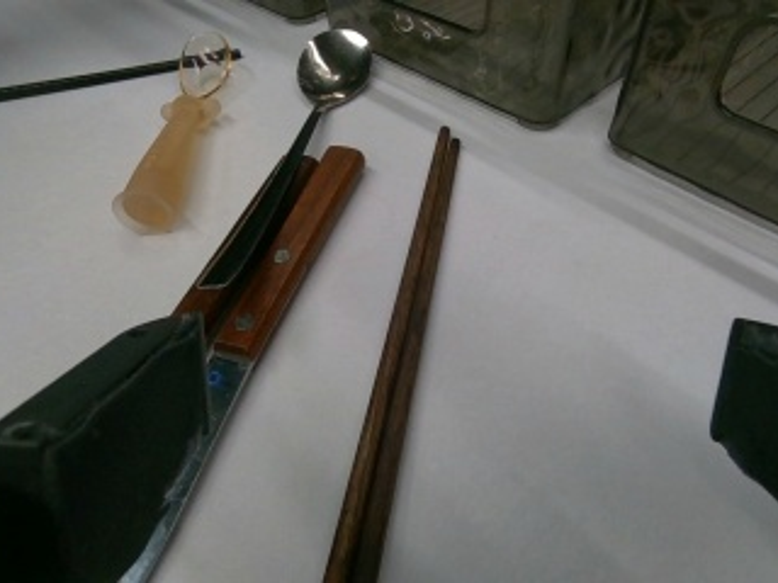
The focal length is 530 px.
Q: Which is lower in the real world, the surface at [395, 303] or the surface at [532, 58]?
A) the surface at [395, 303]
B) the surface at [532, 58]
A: A
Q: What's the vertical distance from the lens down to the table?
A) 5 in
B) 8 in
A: A
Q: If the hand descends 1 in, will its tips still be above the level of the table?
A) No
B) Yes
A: B
